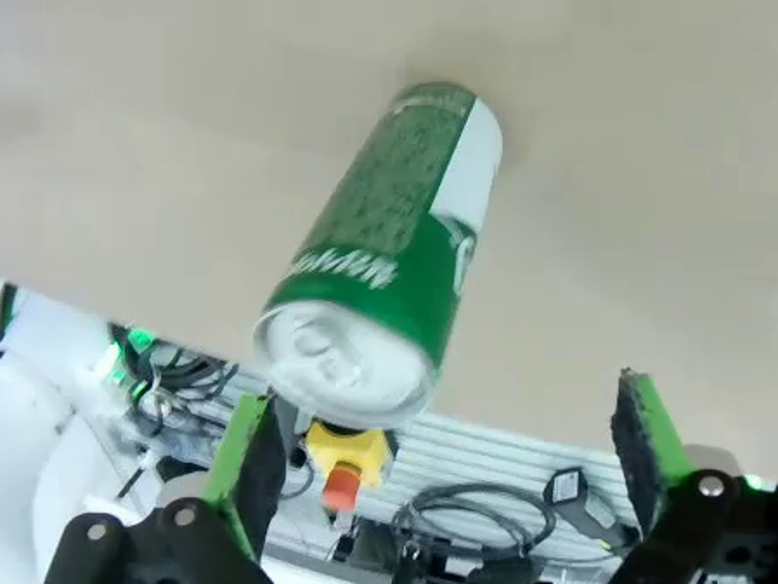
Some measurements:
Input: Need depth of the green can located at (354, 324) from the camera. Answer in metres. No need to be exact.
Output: 0.15 metres from the camera.
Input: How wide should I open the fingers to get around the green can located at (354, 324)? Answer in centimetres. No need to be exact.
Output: My estimate is 5 centimetres.
